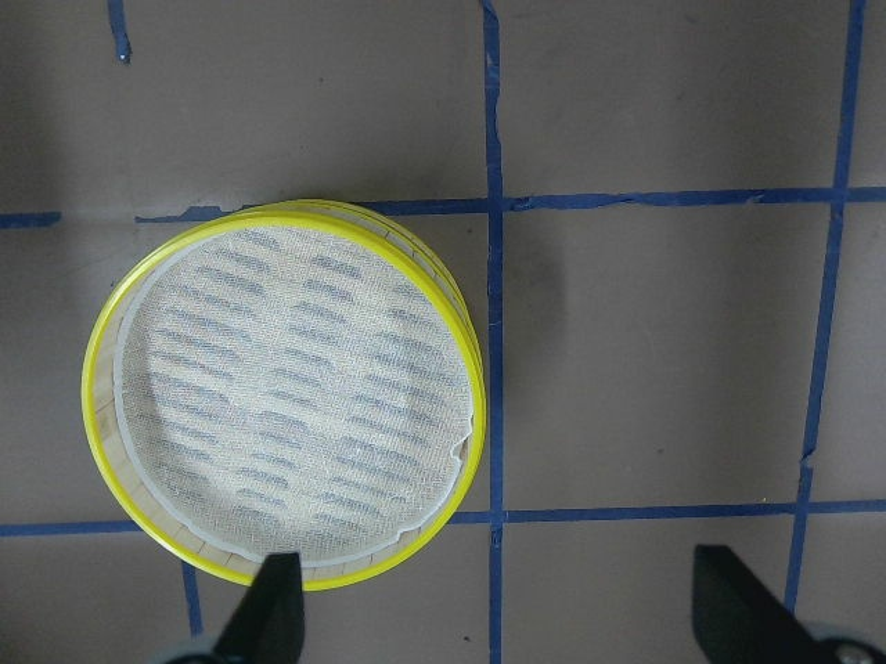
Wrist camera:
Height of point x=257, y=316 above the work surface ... 8.3 centimeters
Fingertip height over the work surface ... 30.7 centimeters
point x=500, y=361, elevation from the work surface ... 0.0 centimeters
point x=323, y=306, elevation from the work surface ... 8.4 centimeters
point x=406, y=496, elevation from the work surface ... 8.9 centimeters
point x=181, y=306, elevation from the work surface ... 8.5 centimeters
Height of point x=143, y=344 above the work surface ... 8.6 centimeters
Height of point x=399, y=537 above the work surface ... 10.3 centimeters
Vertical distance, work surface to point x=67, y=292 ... 0.0 centimeters
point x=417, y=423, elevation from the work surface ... 8.8 centimeters
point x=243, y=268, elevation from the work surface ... 8.4 centimeters
